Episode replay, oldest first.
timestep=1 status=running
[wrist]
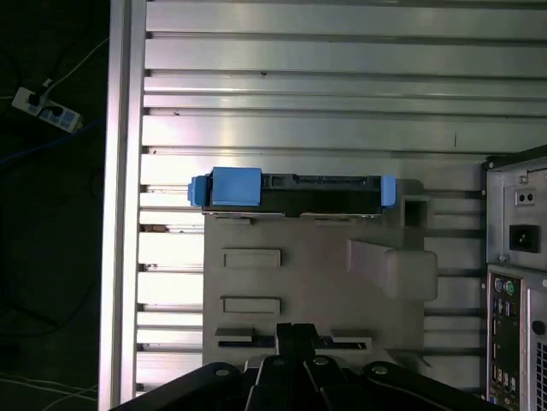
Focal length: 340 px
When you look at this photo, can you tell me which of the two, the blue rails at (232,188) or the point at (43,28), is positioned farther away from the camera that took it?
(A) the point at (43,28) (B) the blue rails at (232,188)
(A) the point at (43,28)
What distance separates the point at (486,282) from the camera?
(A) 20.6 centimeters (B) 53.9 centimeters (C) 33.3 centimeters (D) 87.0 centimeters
(C) 33.3 centimeters
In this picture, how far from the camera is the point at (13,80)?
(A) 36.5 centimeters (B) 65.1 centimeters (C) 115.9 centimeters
(C) 115.9 centimeters
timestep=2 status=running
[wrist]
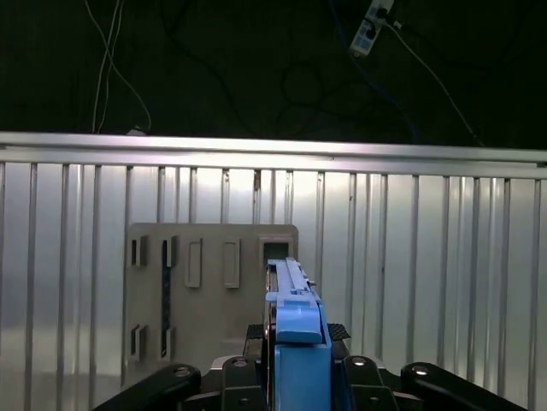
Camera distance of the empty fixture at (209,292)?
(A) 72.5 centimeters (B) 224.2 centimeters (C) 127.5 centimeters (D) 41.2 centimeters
(D) 41.2 centimeters
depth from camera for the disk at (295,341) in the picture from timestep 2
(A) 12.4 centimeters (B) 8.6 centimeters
(A) 12.4 centimeters
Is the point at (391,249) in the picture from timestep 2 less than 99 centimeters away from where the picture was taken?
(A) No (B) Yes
(B) Yes
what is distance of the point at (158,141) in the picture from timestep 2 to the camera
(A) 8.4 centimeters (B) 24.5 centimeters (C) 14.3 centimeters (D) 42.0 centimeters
(D) 42.0 centimeters
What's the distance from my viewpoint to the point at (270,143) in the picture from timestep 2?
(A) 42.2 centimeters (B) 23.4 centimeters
(A) 42.2 centimeters
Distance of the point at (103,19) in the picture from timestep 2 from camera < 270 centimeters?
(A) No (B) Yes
(B) Yes
